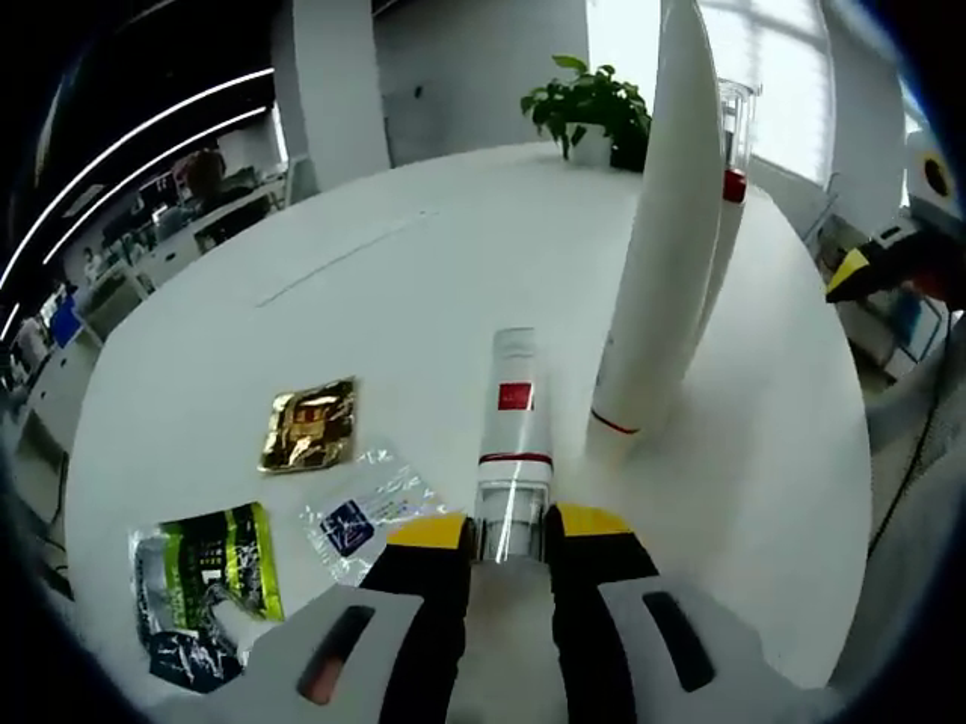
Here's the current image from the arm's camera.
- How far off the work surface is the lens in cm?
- 14 cm.
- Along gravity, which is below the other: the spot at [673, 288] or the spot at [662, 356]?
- The spot at [662, 356].
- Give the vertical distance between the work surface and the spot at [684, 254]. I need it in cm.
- 11 cm.
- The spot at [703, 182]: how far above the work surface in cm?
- 13 cm.
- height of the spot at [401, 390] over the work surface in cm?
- 0 cm.
